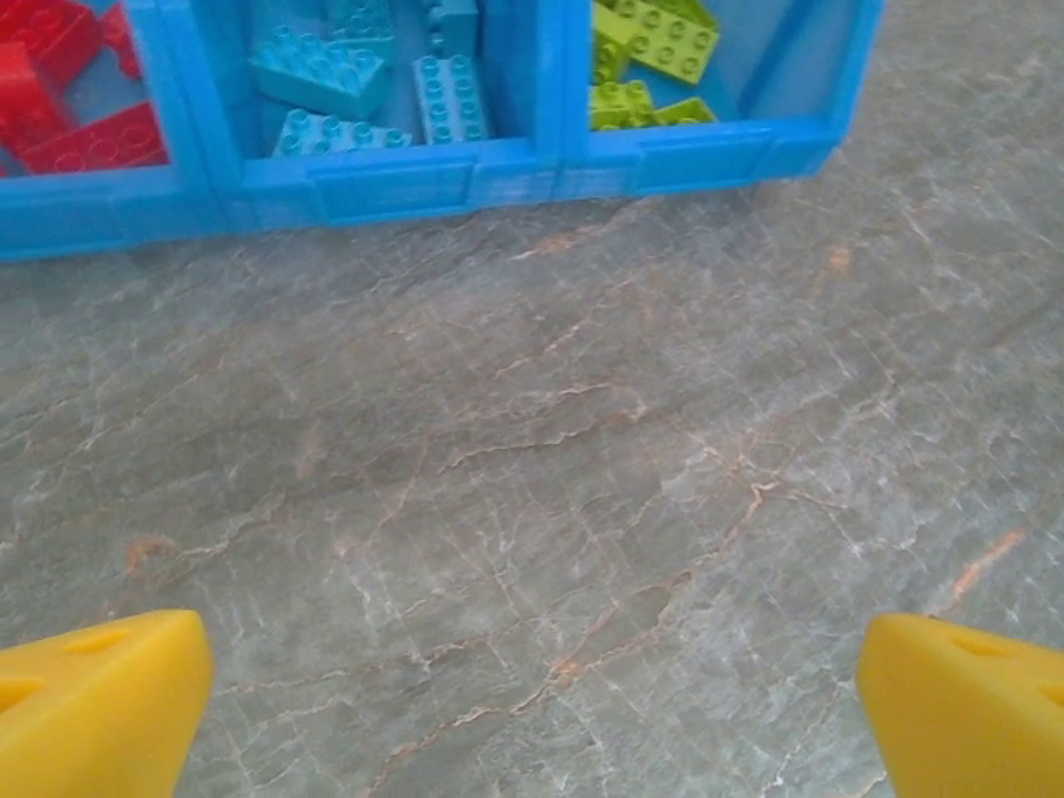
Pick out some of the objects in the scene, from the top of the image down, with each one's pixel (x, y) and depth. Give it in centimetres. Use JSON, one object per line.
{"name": "red toy brick", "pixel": [115, 29], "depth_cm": 33.0}
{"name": "green toy brick", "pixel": [614, 35], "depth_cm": 36.7}
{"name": "green toy brick", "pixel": [669, 44], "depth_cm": 39.2}
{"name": "blue plastic bin", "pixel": [522, 54], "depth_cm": 29.2}
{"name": "light blue toy brick", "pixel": [306, 70], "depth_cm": 34.3}
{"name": "blue plastic bin", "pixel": [782, 80], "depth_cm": 35.5}
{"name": "light blue toy brick", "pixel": [449, 95], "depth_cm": 34.8}
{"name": "green toy brick", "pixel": [612, 105], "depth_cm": 36.9}
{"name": "green toy brick", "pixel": [695, 110], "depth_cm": 36.4}
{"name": "light blue toy brick", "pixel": [303, 133], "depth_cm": 32.8}
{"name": "red toy brick", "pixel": [130, 137], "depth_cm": 31.1}
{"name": "blue plastic bin", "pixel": [118, 208], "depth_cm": 26.9}

